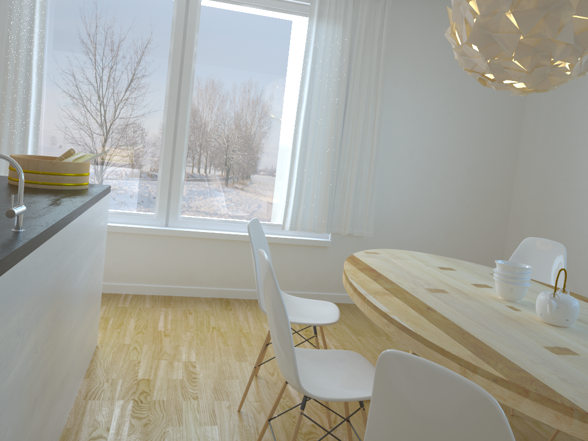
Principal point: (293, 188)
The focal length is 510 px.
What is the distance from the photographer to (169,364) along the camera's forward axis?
112 inches

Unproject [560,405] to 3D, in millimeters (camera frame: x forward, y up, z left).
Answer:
(1236, -528, -647)

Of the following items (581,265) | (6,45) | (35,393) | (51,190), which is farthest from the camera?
(581,265)

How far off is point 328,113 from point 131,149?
1598mm

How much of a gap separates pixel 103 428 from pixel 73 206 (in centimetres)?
97

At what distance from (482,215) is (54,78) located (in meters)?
3.78

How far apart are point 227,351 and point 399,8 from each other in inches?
120

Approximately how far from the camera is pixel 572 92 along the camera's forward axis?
13.4ft

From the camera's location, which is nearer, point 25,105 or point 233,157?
point 25,105

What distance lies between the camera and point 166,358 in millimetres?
2921

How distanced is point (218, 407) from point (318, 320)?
0.64 meters

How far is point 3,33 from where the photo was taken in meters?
3.59

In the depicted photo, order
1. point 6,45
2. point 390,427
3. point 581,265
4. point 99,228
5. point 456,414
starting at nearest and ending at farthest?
1. point 456,414
2. point 390,427
3. point 99,228
4. point 6,45
5. point 581,265

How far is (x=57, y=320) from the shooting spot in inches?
71.1

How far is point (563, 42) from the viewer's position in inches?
70.2

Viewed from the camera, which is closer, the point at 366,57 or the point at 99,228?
the point at 99,228

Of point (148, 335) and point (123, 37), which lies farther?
point (123, 37)

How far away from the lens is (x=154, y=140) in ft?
13.3

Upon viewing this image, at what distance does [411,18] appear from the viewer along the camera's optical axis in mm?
4314

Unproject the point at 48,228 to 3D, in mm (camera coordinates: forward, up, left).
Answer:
(1545, -121, 746)

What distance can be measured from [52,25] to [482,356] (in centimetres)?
373

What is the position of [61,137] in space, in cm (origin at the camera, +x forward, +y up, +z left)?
(389, 39, 178)

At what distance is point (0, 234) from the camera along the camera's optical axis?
4.52ft
